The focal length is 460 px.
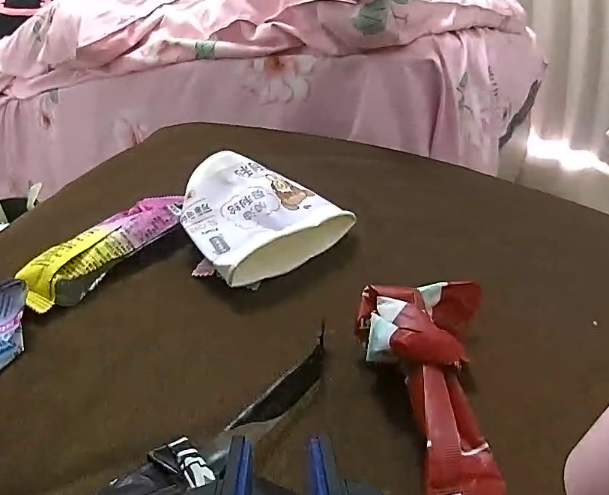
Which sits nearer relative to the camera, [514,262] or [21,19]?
[514,262]

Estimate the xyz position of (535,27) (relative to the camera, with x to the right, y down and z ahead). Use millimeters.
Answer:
(1050, -1059, 1770)

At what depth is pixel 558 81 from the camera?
182.4 cm

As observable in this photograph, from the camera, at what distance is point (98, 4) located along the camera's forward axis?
64.7 centimetres

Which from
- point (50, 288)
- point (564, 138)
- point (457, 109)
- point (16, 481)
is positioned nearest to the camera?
point (16, 481)

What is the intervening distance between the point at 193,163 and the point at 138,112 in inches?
14.80

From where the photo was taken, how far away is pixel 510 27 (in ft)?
2.985

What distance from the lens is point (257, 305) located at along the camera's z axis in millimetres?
238

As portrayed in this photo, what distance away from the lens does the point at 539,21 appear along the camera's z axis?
174.6 centimetres

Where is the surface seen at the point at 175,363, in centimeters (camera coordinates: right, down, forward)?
(-5.9, 5.2, 20.1)

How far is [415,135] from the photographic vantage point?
0.516 metres

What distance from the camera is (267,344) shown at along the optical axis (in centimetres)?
21.4

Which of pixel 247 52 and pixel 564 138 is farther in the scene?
pixel 564 138

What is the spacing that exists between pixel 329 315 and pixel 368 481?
0.095 m

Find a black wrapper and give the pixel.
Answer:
(196, 469)

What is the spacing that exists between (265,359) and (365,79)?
386mm

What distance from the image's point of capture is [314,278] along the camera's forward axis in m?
0.260

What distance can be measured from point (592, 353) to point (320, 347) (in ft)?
0.492
